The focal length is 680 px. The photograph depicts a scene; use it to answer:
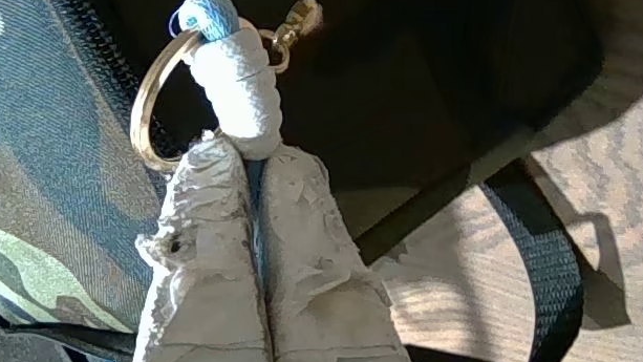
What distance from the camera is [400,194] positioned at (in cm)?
20.0

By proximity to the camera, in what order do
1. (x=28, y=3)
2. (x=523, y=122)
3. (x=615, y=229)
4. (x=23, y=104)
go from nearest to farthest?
(x=28, y=3)
(x=23, y=104)
(x=523, y=122)
(x=615, y=229)

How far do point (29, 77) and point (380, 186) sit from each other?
101mm

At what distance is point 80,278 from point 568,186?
19.1 centimetres

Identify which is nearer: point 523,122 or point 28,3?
point 28,3

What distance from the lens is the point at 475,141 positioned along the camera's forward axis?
21.9 cm

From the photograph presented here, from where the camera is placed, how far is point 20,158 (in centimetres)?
20.6

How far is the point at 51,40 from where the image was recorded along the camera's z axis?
155 millimetres

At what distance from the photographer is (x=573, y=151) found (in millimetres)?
277

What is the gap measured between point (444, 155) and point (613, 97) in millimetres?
81

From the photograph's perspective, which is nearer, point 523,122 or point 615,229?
point 523,122

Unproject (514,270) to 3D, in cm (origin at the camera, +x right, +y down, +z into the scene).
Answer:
(8.5, 4.1, 32.8)

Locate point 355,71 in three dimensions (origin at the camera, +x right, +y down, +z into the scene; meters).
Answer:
(0.008, -0.029, 0.189)

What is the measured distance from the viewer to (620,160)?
26.7 cm

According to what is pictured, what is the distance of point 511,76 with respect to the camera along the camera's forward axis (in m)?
0.227

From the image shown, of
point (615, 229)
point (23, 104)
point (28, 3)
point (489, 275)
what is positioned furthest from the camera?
point (489, 275)

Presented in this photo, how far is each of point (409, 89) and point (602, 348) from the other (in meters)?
0.180

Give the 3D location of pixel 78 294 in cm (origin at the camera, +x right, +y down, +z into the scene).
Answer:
(-9.2, 4.3, 24.2)

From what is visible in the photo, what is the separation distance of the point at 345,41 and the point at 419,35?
2.8cm

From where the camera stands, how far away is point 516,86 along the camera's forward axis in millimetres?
228

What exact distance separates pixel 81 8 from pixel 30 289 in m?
0.172

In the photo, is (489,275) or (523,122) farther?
(489,275)

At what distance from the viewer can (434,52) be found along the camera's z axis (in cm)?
20.8
